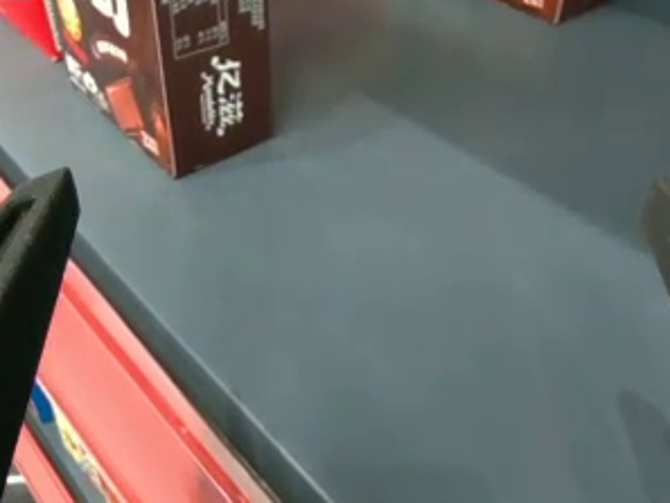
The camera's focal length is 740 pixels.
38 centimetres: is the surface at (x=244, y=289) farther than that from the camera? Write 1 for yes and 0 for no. 0
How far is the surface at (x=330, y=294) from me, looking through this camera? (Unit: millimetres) Approximately 232 millimetres
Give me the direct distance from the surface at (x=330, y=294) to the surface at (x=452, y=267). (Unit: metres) Approximately 0.041 metres
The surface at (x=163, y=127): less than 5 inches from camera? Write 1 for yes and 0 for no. 0
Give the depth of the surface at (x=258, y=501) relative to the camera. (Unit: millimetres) Approximately 179 millimetres
